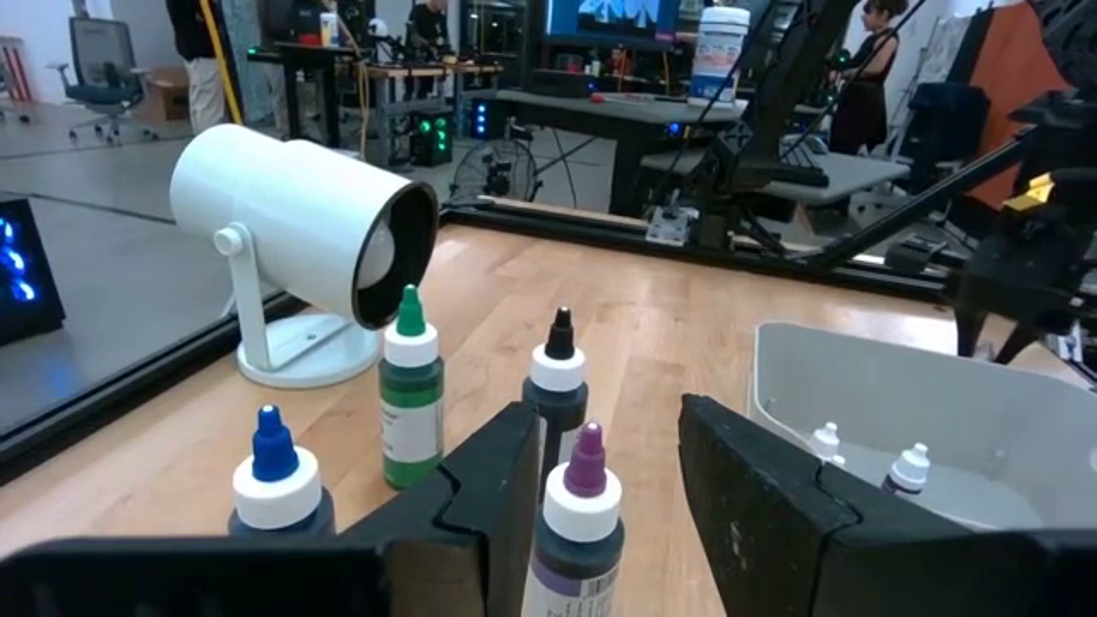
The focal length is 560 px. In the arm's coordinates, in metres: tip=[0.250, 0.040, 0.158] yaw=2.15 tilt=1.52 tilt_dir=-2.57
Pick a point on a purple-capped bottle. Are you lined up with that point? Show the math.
Purple-capped bottle: pixel (580, 525)
Where the gripper would land if lowered vertically: below the picture
Offset right in the picture ≈ 0.006 m
Offset up in the picture ≈ 0.051 m
Picture right, in the arm's axes = (cos(yaw), sin(yaw)) = (cos(2.15), sin(2.15)) = (-0.547, 0.837)
Picture up, in the arm's axes = (-sin(yaw), cos(yaw)) = (-0.837, -0.547)
Move = offset right × picture right + offset up × picture up = 0.006 × (-0.547, 0.837) + 0.051 × (-0.837, -0.547) = (-0.046, -0.023) m
Goal = tip + move = (0.250, 0.040) + (-0.046, -0.023) = (0.204, 0.017) m
Distance to move = √((-0.046)² + (-0.023)²) = 0.051 m
Lined up (within 0.02 m)? 0.051 ≥ 0.02, so no
